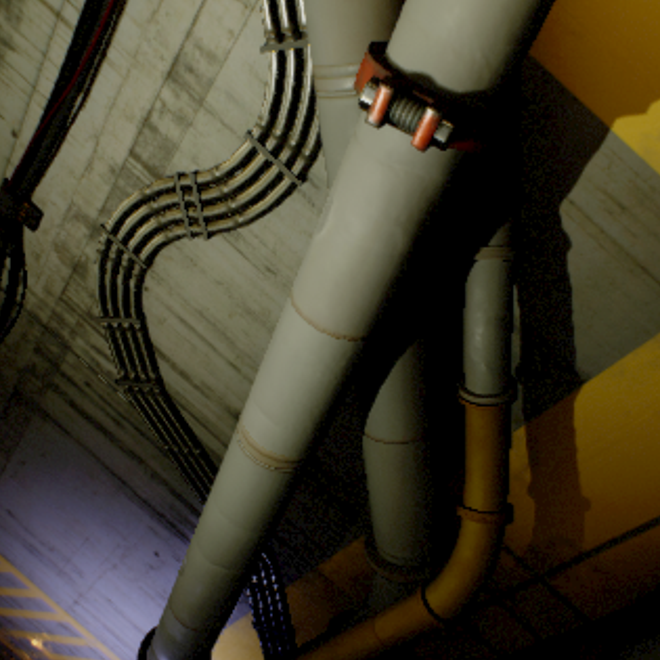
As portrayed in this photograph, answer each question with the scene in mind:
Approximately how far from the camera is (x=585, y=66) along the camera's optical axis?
3434 millimetres

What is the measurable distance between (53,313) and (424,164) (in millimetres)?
4110

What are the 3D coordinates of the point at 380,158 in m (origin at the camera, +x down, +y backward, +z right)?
(-0.68, -2.75, 0.19)

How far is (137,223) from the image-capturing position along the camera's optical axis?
4819 millimetres

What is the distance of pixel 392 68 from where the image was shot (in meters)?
2.61

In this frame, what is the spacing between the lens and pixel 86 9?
4.18 metres

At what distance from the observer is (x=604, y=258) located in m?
3.81

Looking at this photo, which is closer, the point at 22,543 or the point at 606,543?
the point at 606,543

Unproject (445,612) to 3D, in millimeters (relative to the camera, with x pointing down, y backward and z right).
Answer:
(1719, -4010, 687)

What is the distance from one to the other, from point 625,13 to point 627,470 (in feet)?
8.70

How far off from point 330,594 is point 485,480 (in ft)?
9.38

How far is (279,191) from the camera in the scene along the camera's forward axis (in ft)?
14.0

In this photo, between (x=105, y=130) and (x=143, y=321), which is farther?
(x=143, y=321)

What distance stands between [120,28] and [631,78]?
2998 mm

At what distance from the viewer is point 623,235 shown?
3.72 meters

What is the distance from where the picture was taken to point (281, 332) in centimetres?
341

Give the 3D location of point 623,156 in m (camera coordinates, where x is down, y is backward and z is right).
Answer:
(-0.88, -3.55, 1.49)

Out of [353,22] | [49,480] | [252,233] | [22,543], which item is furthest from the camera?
[22,543]

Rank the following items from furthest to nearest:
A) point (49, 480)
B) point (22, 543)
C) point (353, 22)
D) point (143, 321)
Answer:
point (22, 543) → point (49, 480) → point (143, 321) → point (353, 22)

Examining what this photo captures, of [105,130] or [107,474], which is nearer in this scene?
[105,130]

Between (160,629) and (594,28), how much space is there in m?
5.02

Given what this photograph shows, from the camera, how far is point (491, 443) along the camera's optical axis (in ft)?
12.3

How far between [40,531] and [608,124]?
7.03m
